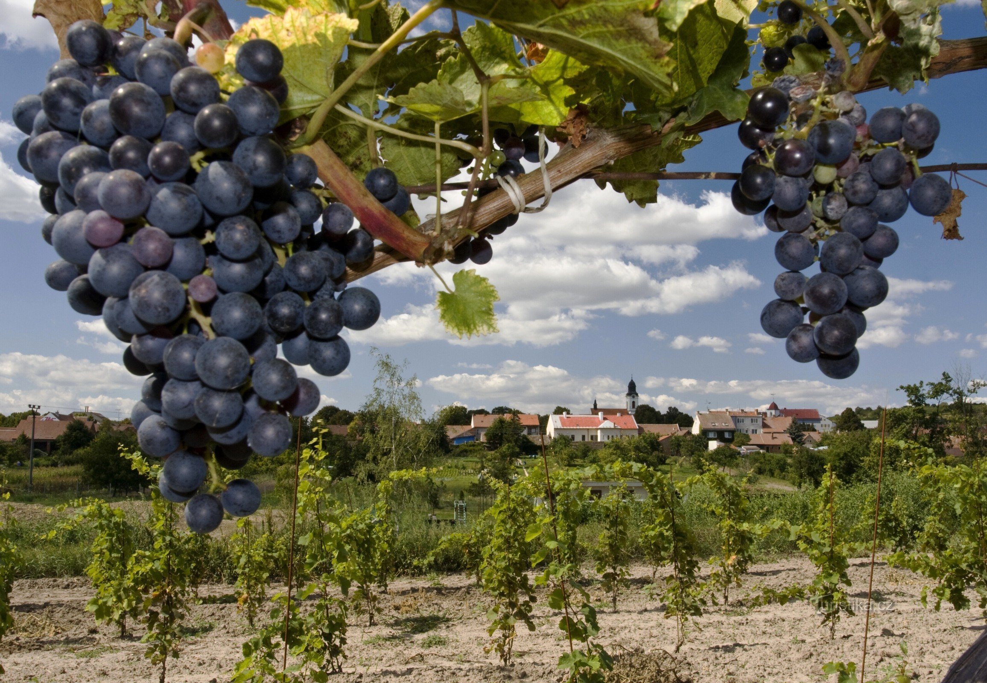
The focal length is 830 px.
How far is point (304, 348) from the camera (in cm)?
28.9
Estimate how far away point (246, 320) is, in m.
0.258
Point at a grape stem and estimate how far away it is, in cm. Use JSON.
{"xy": [406, 134], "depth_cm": 32.0}
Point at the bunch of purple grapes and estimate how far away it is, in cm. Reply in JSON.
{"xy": [194, 250], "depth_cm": 25.8}
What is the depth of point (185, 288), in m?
0.260
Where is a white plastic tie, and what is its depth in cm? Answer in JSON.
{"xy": [516, 188], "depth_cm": 36.0}
